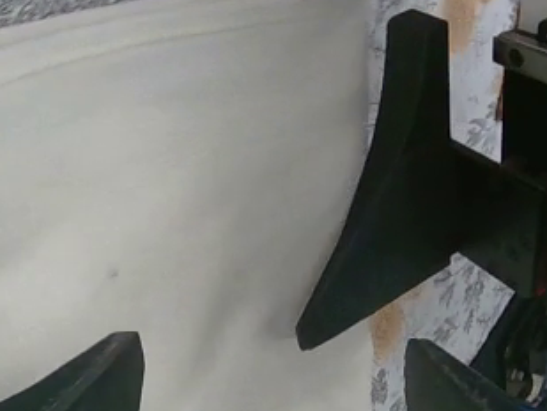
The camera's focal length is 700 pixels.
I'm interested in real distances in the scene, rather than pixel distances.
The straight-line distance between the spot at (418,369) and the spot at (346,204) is 17.9 centimetres.
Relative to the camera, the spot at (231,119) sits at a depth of 24.1 centimetres.
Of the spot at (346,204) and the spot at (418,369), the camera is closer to the spot at (418,369).
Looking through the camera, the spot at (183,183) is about 22.6 centimetres away.
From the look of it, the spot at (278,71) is 26.0 centimetres from the camera.
